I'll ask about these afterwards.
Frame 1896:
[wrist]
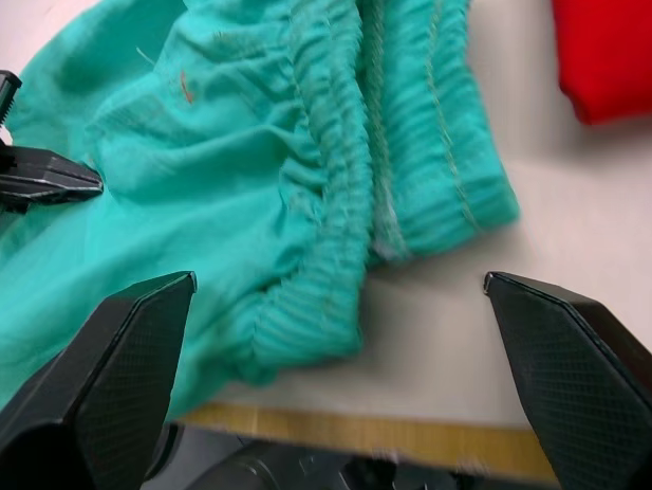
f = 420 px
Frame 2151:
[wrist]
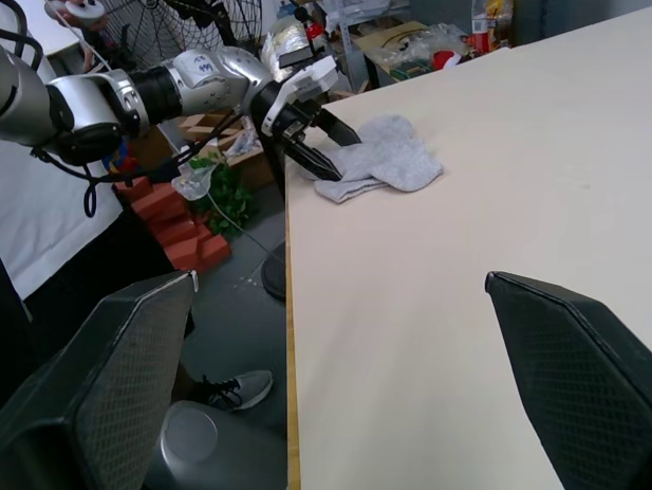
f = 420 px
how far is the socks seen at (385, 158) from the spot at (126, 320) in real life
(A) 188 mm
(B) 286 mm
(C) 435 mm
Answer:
C
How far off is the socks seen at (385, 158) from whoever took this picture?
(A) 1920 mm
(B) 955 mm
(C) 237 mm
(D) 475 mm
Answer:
D
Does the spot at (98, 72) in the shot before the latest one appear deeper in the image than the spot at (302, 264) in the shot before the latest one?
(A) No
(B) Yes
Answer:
B
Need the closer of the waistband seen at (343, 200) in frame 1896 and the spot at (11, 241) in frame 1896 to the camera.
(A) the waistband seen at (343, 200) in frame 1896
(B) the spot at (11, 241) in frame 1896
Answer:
A
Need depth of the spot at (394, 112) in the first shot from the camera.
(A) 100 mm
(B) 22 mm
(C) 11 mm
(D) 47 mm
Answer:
A
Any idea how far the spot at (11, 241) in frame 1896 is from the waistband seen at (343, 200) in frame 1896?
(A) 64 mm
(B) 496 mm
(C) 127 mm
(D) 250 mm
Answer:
D
